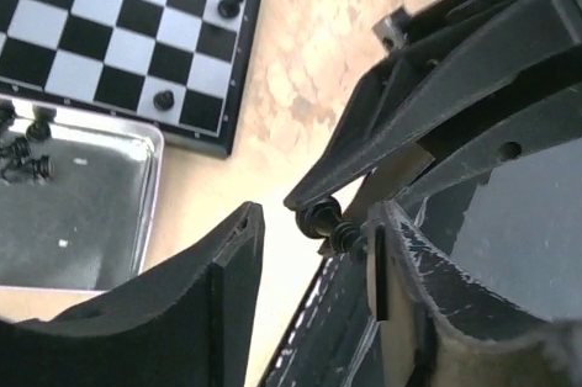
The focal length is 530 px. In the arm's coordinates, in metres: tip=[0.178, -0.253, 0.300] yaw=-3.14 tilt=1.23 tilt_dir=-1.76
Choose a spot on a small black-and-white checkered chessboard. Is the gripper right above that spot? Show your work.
Small black-and-white checkered chessboard: pixel (83, 25)
Where the gripper would land: (150, 276)
Offset right in the picture ≈ -0.074 m
Offset up in the picture ≈ 0.178 m
Picture right, in the arm's axes = (cos(yaw), sin(yaw)) = (cos(-3.14), sin(-3.14)) = (-1.000, -0.002)
Picture up, in the arm's axes = (-sin(yaw), cos(yaw)) = (0.002, -1.000)
Move = offset right · picture right + offset up · picture up = -0.074 · (-1.000, -0.002) + 0.178 · (0.002, -1.000) = (0.074, -0.178) m
Goal = tip + move = (0.178, -0.253) + (0.074, -0.178) = (0.252, -0.431) m
Length of the move = √(0.074² + (-0.178)²) = 0.193 m
Lined up (within 0.02 m)? 0.193 ≥ 0.02, so no
